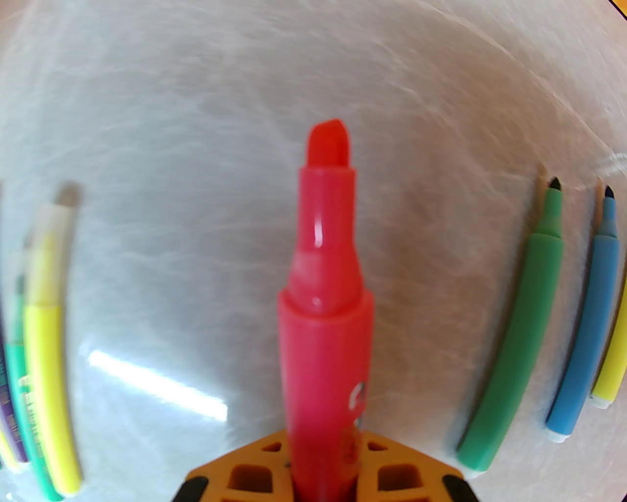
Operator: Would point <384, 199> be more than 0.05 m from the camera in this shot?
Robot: yes
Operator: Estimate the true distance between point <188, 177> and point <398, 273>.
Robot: Looks like 0.074 m.
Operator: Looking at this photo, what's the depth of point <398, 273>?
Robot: Depth: 0.103 m.
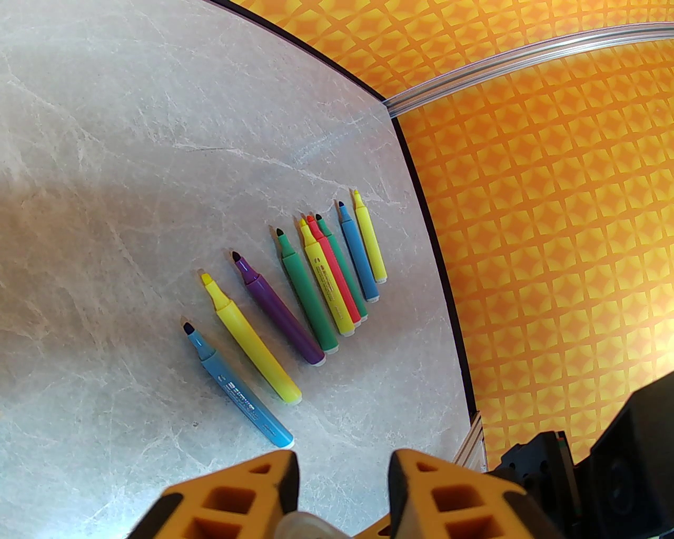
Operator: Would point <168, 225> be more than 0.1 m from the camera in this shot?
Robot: yes
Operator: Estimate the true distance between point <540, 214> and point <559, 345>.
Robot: Looks like 0.268 m.
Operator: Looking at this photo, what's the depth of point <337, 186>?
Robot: Depth: 0.426 m.
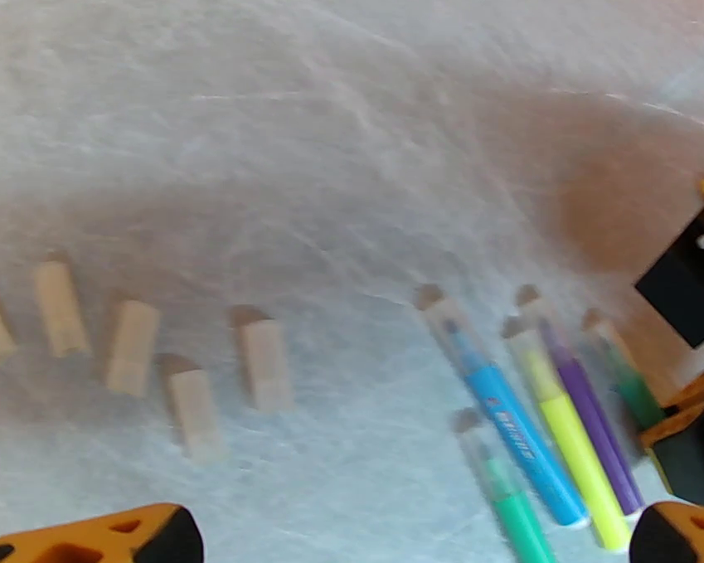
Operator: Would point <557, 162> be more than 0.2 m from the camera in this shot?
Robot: yes
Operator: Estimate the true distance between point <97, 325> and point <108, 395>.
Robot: Looks like 0.028 m.
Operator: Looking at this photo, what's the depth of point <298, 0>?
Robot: Depth: 0.284 m.
